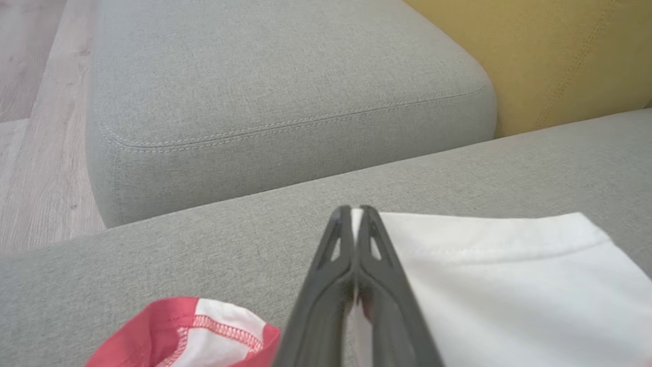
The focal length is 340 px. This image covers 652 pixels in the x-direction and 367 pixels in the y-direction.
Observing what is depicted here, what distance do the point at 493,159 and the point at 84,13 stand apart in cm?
158.4

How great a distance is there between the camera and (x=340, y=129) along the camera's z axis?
40.8 centimetres

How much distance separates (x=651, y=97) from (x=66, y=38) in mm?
1610

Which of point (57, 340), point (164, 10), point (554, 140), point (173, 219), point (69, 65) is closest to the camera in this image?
point (57, 340)

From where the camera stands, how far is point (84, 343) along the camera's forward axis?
18.0 centimetres

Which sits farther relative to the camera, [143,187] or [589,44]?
[589,44]

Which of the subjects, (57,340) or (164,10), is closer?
(57,340)

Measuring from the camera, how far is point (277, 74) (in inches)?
16.23

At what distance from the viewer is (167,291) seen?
0.20m

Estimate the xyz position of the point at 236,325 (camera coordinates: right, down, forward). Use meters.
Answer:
(-0.045, 0.072, 0.174)

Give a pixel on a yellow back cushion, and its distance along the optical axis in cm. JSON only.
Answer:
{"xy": [534, 4], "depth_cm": 45.8}

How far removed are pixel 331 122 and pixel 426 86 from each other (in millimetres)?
150

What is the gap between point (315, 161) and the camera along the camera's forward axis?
40.6cm

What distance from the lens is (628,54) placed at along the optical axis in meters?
0.43

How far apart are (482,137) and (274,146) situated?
32.2 cm

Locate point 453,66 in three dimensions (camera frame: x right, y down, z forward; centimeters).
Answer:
(18.8, -17.2, 48.7)

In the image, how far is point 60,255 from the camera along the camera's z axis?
23.1 cm

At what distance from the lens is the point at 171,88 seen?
15.14 inches
